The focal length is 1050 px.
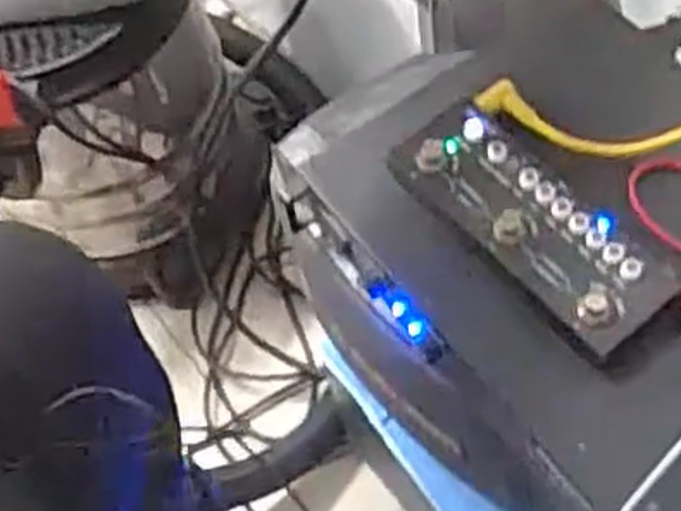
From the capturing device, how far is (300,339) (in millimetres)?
1021

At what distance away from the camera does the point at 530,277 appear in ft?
1.70

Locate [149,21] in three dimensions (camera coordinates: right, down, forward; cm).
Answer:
(-14.2, -17.5, 80.1)

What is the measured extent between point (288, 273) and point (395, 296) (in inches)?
19.89

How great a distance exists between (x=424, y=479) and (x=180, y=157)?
408 millimetres

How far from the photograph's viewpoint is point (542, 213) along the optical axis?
0.53 metres

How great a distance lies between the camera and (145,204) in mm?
964

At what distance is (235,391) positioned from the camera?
100.7 cm

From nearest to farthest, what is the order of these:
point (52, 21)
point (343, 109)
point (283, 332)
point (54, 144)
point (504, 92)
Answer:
point (504, 92) < point (343, 109) < point (52, 21) < point (54, 144) < point (283, 332)

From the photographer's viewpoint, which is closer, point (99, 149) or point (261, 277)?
point (99, 149)

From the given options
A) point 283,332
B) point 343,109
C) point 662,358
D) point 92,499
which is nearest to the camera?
point 92,499

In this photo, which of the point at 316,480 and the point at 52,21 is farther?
the point at 316,480

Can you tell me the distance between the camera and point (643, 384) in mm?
516

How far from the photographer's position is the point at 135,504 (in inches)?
16.66

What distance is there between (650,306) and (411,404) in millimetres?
200

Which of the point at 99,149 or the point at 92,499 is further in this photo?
the point at 99,149

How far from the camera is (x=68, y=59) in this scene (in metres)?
0.80

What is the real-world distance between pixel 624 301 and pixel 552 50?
200 mm

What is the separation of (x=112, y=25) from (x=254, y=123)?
345mm

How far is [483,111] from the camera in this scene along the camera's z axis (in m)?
0.58

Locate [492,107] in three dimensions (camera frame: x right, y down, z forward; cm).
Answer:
(8.4, -8.2, 57.9)

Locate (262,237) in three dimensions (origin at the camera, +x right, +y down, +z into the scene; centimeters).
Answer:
(-7.8, -1.8, 107.0)
